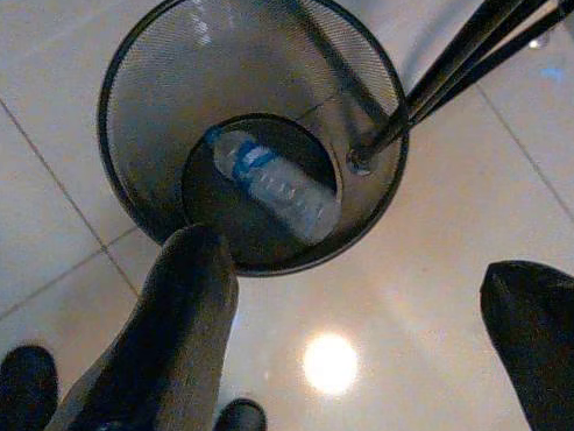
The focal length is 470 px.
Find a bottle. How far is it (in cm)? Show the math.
Pixel: (302, 202)
Edge pixels: (255, 198), (287, 160)
Apparent size = √((287 − 255)² + (198 − 160)²) = 50 px
Actual size ≈ 6.0 cm
Depth = focal length × actual size / apparent size = 470 × 6.0 / 50 = 56.4 cm
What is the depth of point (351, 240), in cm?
41.6
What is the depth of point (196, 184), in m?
0.59
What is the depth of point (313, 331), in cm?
62.2
